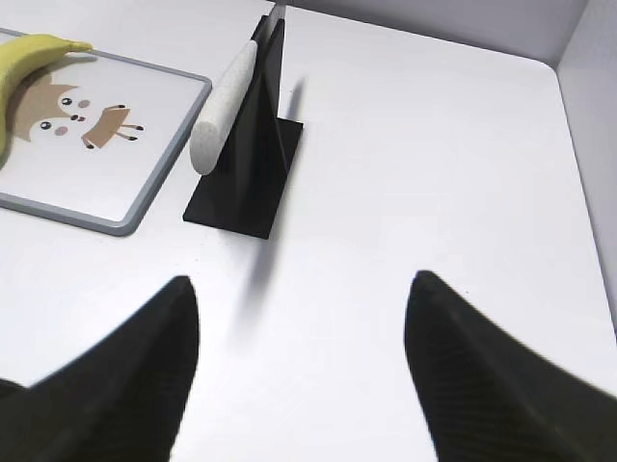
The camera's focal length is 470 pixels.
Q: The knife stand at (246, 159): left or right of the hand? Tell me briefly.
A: Left for the knife stand at (246, 159).
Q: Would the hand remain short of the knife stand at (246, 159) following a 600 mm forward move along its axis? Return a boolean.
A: False
